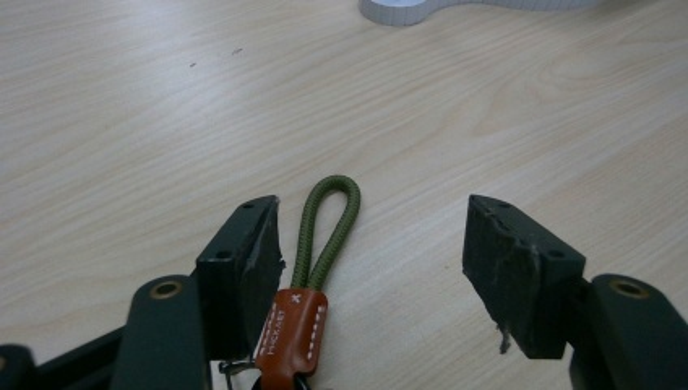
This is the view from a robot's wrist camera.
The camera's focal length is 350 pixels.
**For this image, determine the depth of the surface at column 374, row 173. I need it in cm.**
19.7 cm

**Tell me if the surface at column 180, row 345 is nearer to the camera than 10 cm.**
Yes

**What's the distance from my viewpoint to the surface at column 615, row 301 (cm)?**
6.1 cm

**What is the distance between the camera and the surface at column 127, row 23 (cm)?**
28.0 cm

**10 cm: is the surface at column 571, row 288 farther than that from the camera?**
No

